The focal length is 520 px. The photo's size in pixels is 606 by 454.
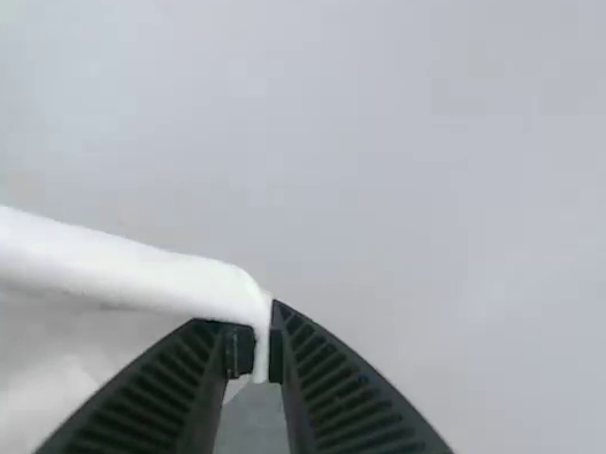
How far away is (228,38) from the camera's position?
0.436 metres

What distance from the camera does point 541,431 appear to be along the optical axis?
0.560 meters

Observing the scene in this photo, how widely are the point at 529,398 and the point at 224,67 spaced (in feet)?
1.456

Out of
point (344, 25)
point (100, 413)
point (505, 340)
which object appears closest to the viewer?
point (100, 413)

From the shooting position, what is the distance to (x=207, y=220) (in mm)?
511

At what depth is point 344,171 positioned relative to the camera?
0.475 meters

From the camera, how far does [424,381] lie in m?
0.567

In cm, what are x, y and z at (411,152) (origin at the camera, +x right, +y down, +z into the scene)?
(9.4, -6.5, 46.1)

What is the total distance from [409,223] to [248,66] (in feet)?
0.666

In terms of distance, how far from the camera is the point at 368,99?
1.462ft

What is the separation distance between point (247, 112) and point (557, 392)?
412 mm

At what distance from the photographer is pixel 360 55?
1.417ft

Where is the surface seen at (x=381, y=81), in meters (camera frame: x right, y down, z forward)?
(0.065, -0.122, 0.438)

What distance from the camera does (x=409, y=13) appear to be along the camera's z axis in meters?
0.416

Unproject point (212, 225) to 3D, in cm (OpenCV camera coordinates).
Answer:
(-9.0, -0.1, 51.3)

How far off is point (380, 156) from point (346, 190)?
4.3 cm

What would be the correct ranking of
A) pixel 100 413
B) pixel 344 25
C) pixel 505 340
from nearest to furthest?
pixel 100 413
pixel 344 25
pixel 505 340

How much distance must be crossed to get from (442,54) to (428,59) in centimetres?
1.1

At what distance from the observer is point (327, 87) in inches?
17.53

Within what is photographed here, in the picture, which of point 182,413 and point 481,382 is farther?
point 481,382

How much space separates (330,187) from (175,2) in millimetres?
205

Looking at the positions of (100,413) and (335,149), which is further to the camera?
(335,149)
